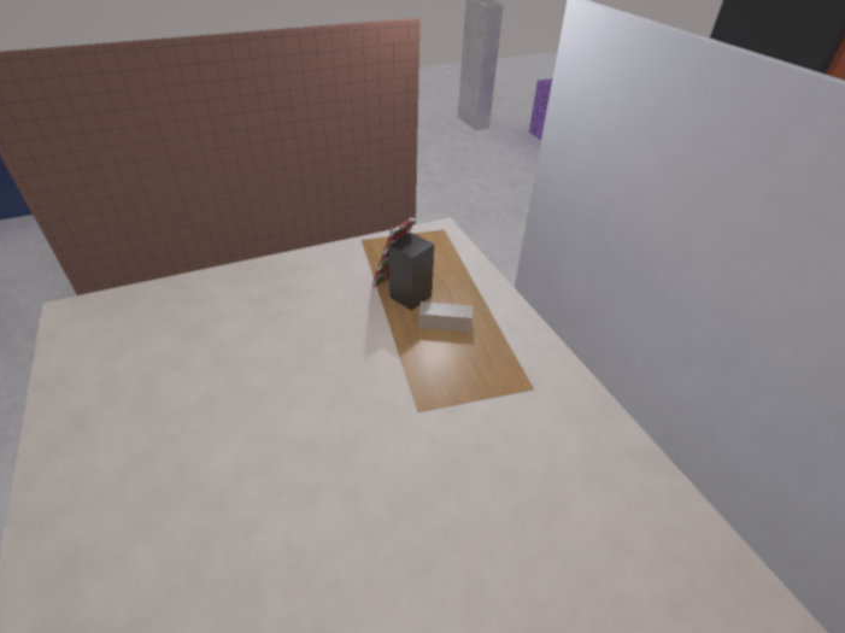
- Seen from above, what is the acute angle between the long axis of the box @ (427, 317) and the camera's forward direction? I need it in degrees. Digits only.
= 86
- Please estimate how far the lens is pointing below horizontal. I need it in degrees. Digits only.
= 41
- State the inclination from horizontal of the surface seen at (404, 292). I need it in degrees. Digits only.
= 90
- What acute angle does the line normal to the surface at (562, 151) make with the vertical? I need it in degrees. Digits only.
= 90
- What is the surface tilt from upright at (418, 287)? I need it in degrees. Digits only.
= 0
